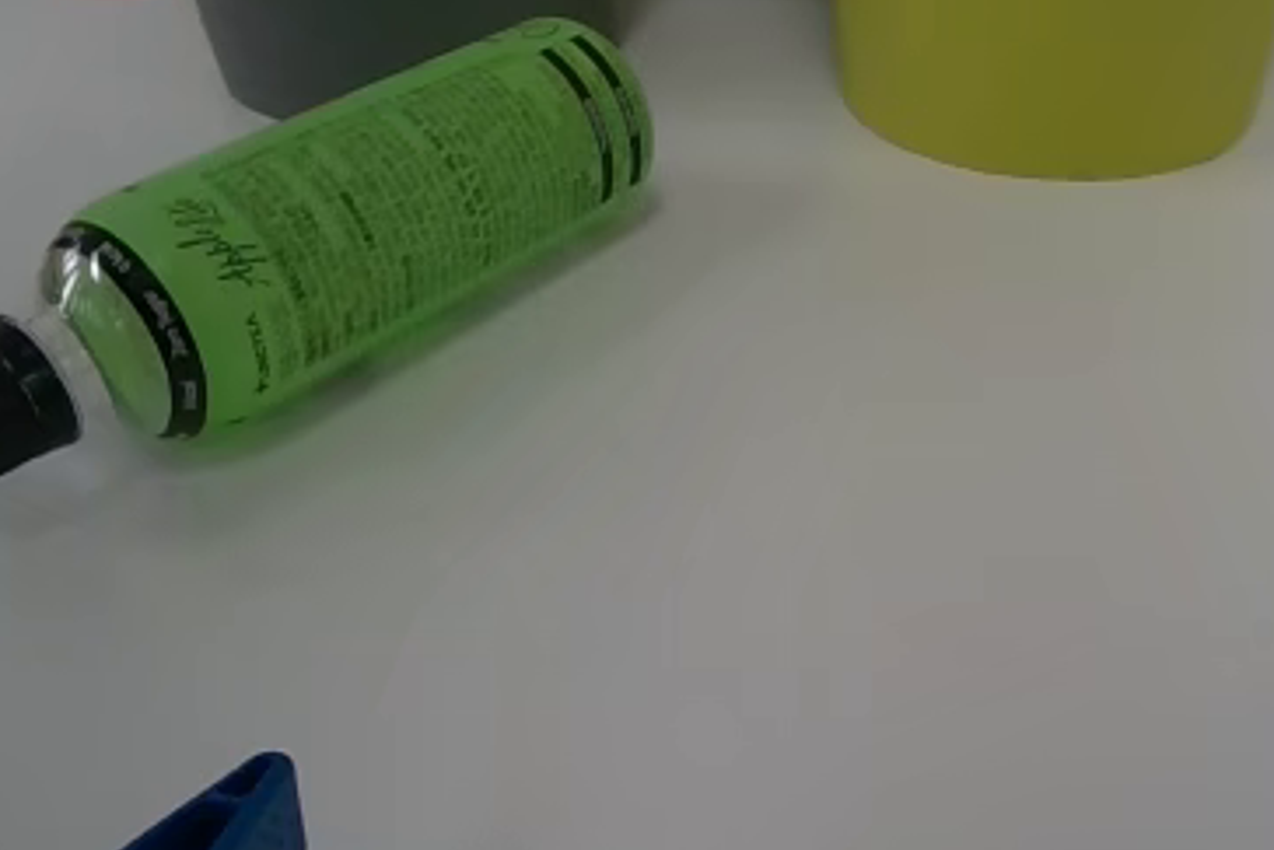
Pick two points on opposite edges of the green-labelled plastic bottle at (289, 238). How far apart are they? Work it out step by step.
Actual size: about 6.2 cm
Opposite edges: (247, 139), (347, 374)
Apparent size = sqrt((347 - 247)^2 + (374 - 139)^2) = 255 px
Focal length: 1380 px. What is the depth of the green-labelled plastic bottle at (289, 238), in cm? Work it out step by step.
Distance = focal length * actual size / apparent size = 1380 * 6.2 / 255 = 33.6 cm
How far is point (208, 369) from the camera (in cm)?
30.9
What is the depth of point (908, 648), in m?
0.286
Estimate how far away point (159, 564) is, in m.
0.305
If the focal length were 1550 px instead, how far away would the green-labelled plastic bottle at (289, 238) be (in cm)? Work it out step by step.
Distance = focal length * actual size / apparent size = 1550 * 6.2 / 255 = 37.7 cm
